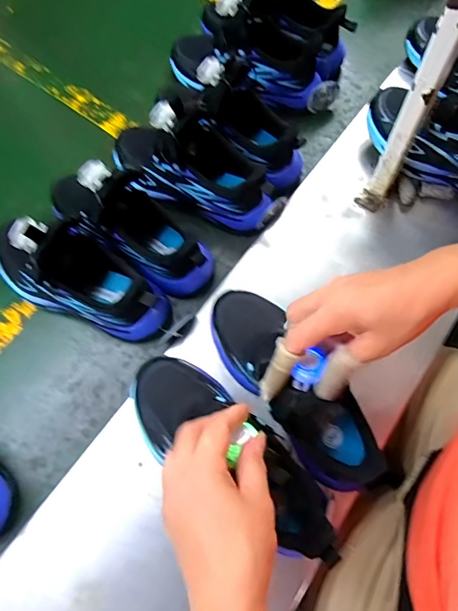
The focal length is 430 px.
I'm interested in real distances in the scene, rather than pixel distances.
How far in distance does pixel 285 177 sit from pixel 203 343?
0.235 metres

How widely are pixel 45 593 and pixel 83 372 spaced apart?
19.9cm

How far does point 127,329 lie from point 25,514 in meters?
0.202

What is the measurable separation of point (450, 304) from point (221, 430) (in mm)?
186

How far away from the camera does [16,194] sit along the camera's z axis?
60.8 cm

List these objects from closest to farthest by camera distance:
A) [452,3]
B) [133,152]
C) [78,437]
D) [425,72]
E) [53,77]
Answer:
[452,3]
[425,72]
[78,437]
[133,152]
[53,77]

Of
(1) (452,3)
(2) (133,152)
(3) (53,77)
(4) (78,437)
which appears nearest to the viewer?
(1) (452,3)

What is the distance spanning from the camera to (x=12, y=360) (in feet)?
1.670

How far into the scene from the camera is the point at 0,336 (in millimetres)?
520

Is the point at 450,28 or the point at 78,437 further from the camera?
the point at 78,437

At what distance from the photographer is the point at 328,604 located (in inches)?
17.04

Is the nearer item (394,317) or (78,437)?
(394,317)

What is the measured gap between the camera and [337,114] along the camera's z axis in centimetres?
59.8

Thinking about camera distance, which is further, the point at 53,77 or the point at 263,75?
the point at 53,77

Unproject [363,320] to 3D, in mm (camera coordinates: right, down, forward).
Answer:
(99, 10, 311)

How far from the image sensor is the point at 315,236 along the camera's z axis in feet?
1.670

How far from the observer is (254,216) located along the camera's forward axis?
508mm

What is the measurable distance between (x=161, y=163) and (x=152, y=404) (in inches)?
10.81

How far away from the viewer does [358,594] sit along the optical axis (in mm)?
422

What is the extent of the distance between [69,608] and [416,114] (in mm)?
547

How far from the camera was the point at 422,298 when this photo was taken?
301 mm

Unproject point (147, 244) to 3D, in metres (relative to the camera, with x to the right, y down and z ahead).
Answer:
(-0.095, -0.073, 0.517)

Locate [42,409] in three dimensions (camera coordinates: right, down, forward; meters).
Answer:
(-0.199, 0.110, 0.490)
